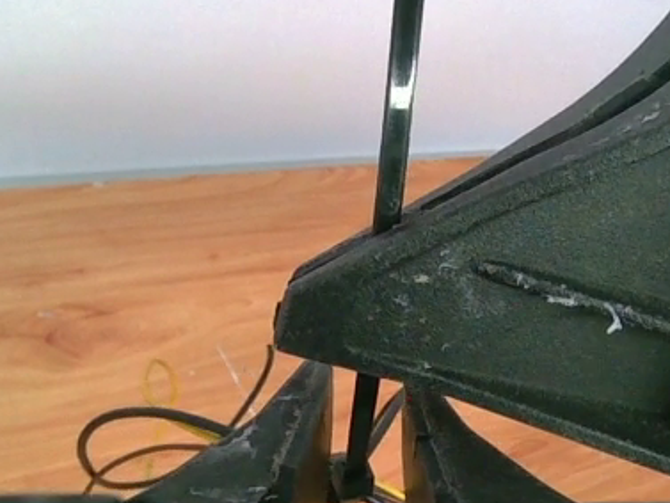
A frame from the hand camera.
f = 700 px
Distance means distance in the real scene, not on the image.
(1) How much is the distance from point (39,423) to point (303,151)? Tell me briefly.
Solution: About 36.8 centimetres, straight-line.
(2) what's the real distance point (308,324) to point (132,121)
Answer in a sentence.
Solution: I get 53.4 centimetres.
(3) how far apart point (553,230) and point (159,55)
Answer in a sentence.
Solution: My estimate is 51.5 centimetres.
(4) Which is nearer in depth, point (553,230) or point (132,121)? Tell me briefly.
Solution: point (553,230)
(5) am i right that point (308,324) is further from camera than point (303,151)
(yes/no)
Solution: no
(6) What depth would a depth sensor at the camera report for point (365,237)? Tell me briefly.
Solution: 12.5 centimetres from the camera.
(7) If I'm looking through this camera, how far away is point (39,423)? Tell me briefly.
Solution: Estimated at 44.9 centimetres.
(8) How far away from the viewer does point (159,55) sit? Tell me briefly.
Solution: About 57.3 centimetres.
